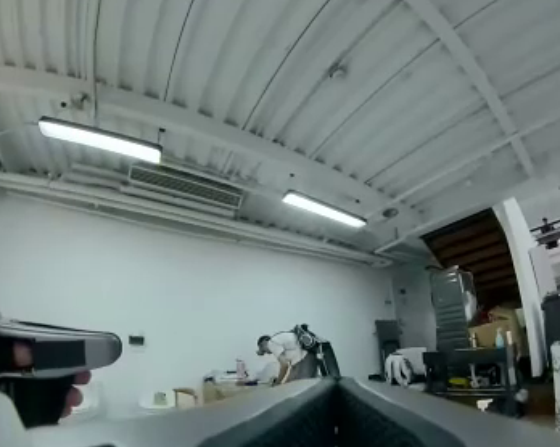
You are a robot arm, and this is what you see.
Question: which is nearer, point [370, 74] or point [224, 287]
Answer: Between point [224, 287] and point [370, 74], the nearer to the camera turns out to be point [370, 74].

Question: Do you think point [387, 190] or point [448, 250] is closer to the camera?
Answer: In the depth comparison of point [387, 190] and point [448, 250], the closer one is point [387, 190].

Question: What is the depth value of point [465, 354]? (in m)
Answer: The distance between the camera and point [465, 354] comes out to 1.94m.

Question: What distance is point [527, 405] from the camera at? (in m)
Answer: In camera coordinates, point [527, 405] has a depth of 1.29m.

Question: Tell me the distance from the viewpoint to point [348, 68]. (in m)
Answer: Point [348, 68] is at a depth of 1.71m.

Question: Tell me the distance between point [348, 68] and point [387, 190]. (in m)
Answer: Measured point to point, point [348, 68] and point [387, 190] are 1.83m apart.

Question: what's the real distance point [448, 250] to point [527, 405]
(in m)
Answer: Measured in 3D, the distance from point [448, 250] to point [527, 405] is 2.93m.

